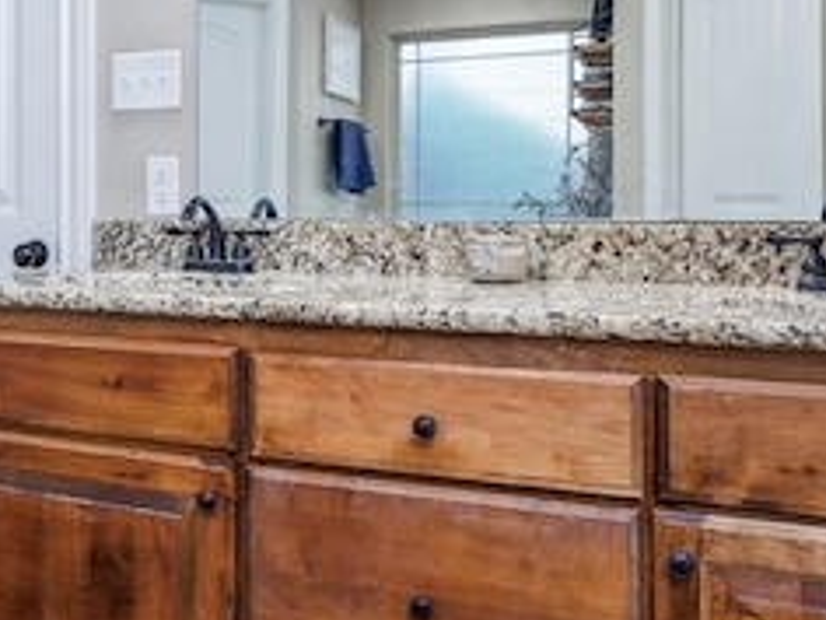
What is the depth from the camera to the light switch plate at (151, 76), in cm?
223.2
